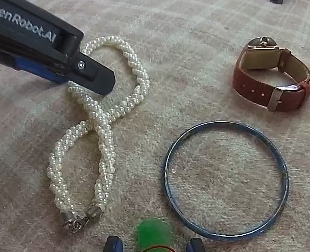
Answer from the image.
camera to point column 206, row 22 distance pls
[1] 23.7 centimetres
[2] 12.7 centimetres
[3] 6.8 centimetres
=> 1
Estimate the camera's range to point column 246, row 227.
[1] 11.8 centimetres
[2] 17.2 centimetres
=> 1
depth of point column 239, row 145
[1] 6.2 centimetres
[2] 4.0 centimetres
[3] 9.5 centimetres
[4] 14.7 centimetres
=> 4
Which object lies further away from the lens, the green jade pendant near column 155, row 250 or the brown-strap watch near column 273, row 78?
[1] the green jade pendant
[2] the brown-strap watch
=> 2
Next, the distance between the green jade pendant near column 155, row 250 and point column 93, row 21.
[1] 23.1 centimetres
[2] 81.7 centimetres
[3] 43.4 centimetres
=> 1
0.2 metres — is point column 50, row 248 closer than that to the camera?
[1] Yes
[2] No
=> 1
